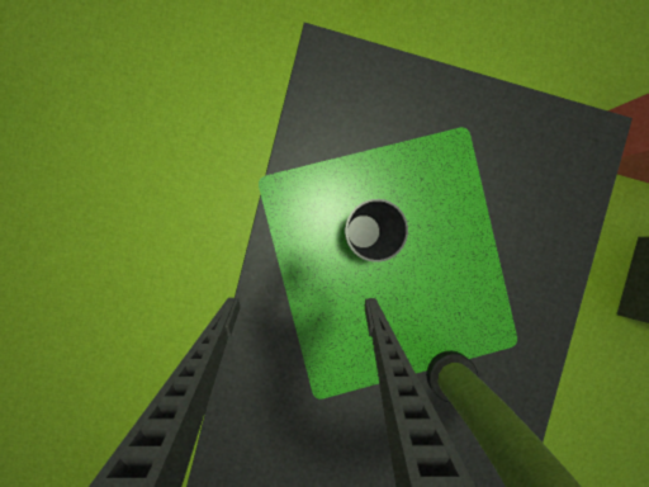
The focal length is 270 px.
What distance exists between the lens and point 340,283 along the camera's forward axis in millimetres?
500

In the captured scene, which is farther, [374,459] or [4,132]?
[4,132]

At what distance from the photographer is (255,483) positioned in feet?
1.654

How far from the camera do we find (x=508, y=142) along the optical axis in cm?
50.4

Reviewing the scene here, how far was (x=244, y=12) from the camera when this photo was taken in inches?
51.39

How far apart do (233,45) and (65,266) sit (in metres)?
1.346

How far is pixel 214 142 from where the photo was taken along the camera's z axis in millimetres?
1317

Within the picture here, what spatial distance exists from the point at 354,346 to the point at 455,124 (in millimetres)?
452

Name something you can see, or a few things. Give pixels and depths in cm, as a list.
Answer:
- cup (377, 230): 49.5 cm

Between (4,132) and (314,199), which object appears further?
(4,132)

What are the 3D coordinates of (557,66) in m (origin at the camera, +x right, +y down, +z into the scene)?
(1.177, -0.895, 1.369)

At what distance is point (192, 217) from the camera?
1.323 meters

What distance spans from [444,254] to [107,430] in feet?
5.856

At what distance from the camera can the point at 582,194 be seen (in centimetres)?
51.2

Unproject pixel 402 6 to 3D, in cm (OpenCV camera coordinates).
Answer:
(38.4, -116.4, 133.3)

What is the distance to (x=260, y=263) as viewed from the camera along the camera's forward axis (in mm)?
493

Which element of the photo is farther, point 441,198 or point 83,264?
point 83,264

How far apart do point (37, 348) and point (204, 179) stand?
1151 mm
